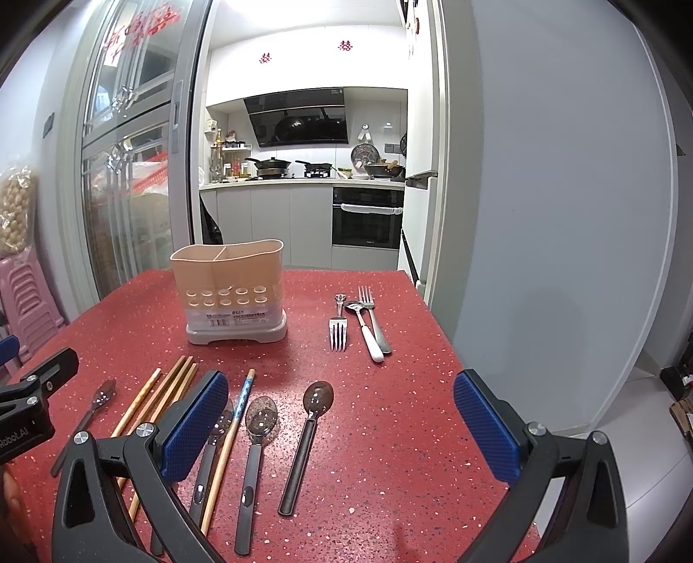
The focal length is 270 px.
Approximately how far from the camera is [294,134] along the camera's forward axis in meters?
2.209

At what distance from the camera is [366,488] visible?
169mm

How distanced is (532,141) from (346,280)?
1.604ft

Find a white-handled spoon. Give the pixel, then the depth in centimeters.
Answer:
[362,321], 41.9 centimeters

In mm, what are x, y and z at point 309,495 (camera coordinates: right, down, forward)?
(-28, 170, 161)

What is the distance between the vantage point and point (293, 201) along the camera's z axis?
6.557 ft

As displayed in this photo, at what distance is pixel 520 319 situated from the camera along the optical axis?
42.6 cm

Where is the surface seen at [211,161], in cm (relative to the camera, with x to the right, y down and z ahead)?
(-128.2, -117.3, 215.8)

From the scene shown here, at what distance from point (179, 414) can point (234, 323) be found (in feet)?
0.968

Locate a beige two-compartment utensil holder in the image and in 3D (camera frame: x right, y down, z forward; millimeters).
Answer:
[234,293], at (-146, 14, 328)

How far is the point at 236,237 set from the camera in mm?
2176

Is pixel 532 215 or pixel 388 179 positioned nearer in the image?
pixel 532 215

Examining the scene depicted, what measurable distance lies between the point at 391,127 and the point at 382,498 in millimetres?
2555

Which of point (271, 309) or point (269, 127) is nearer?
point (271, 309)

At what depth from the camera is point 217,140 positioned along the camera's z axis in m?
2.115

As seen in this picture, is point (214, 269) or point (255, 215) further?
point (255, 215)

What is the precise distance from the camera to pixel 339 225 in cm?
201.3

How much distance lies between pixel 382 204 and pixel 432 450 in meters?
1.871

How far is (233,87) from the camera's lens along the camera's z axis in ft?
5.818

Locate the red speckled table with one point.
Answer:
[390, 412]
